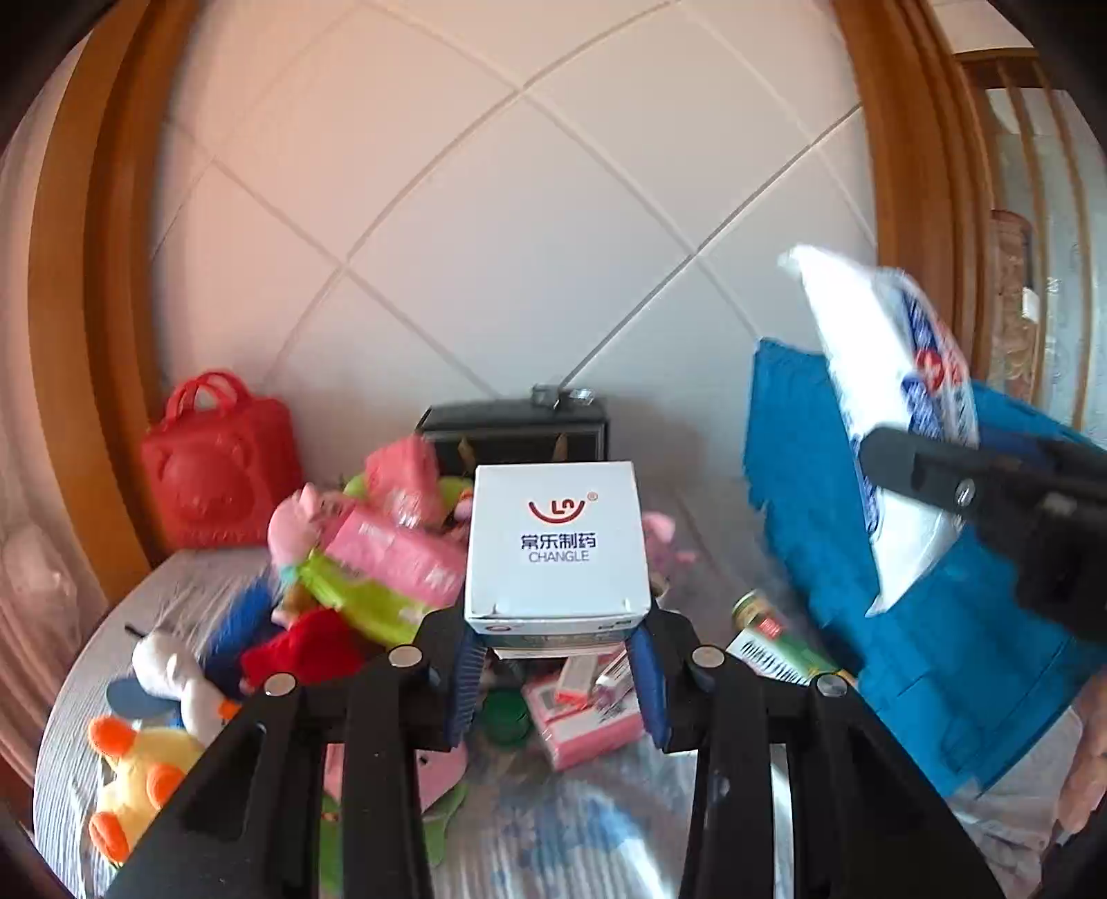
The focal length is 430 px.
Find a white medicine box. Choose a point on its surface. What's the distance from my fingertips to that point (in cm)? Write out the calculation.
Where the fingertips would meet: pixel (551, 578), depth ≈ 13.1 cm
White medicine box: pixel (557, 547), depth ≈ 8.5 cm
Ahead = object depth − fingertip depth = 8.5 − 13.1 = -4.6 cm
Right of the fingertips ≈ 0.1 cm
Down from the fingertips ≈ -1.9 cm
Distance = √(ahead² + right² + down²) = √((-4.6)² + 0.1² + (-1.9)²) = 5.0 cm
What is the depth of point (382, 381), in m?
0.65
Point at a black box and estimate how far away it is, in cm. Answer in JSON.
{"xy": [516, 429], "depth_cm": 57.6}
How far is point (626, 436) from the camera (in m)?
0.74
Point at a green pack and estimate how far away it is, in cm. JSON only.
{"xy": [367, 595], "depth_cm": 31.5}
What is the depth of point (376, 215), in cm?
53.9
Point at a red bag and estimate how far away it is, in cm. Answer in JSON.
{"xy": [218, 471], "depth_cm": 49.3}
